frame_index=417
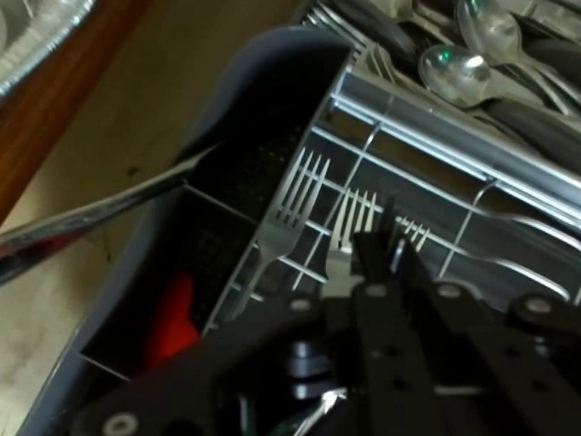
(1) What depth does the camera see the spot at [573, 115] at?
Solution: 43cm
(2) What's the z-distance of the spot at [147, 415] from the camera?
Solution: 9cm
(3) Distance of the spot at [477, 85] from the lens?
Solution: 42cm
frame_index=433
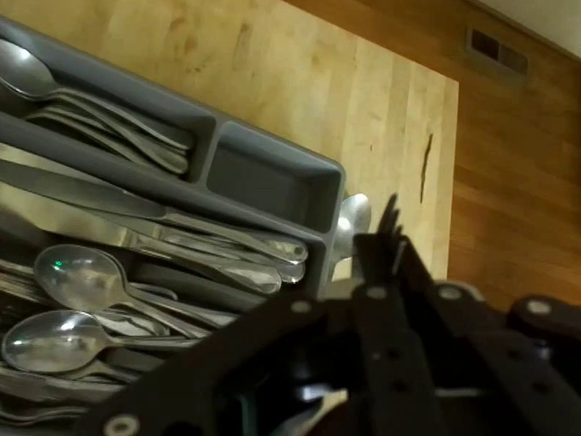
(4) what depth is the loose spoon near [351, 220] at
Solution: 49cm
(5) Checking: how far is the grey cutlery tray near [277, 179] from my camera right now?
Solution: 48cm
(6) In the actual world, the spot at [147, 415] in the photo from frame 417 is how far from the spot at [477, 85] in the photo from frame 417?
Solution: 40cm
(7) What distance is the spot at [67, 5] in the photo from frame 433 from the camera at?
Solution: 45cm
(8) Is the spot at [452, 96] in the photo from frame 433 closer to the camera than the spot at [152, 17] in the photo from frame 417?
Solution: No
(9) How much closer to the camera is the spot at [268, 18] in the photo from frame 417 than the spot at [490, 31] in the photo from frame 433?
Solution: 166cm
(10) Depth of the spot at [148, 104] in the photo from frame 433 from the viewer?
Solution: 42cm
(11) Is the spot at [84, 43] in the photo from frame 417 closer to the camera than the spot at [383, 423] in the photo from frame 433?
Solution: No
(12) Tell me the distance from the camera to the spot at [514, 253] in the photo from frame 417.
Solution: 39cm
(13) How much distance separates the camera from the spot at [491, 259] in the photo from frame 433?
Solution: 177cm
